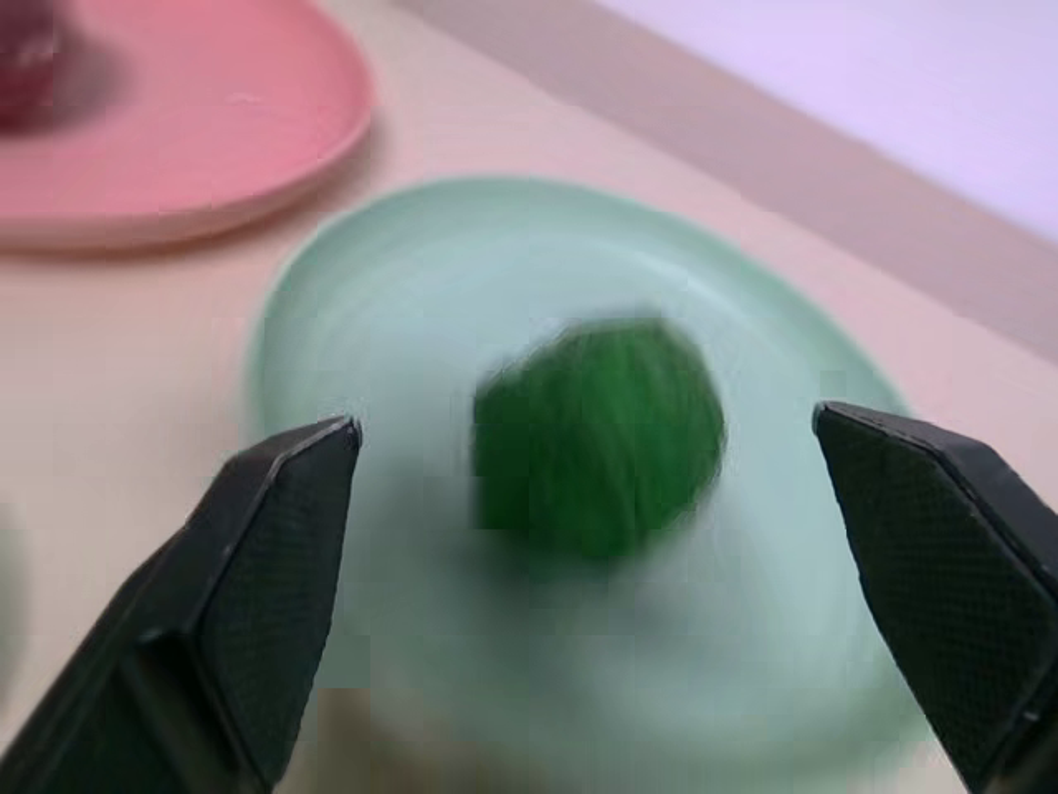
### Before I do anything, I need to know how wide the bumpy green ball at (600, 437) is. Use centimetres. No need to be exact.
5

